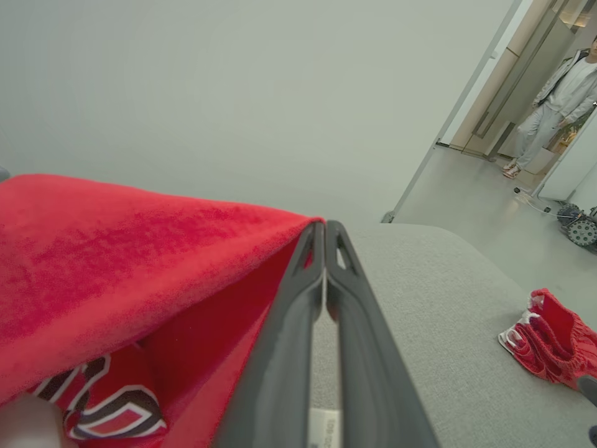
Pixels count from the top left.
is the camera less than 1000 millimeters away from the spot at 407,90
yep

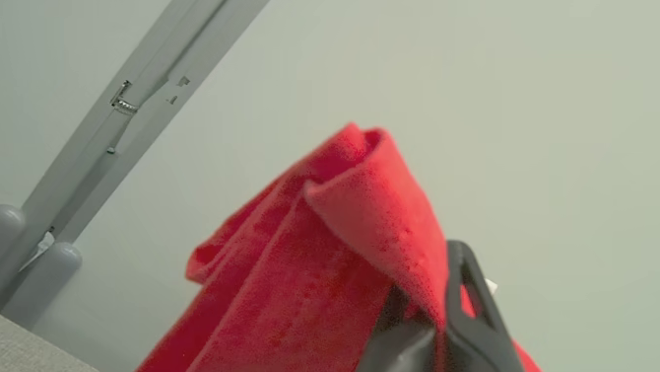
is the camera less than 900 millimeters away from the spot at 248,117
yep

